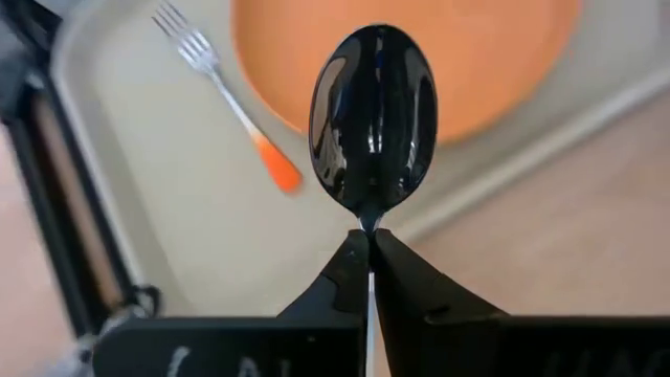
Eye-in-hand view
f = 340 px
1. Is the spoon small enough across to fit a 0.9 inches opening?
No
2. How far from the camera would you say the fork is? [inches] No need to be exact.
13
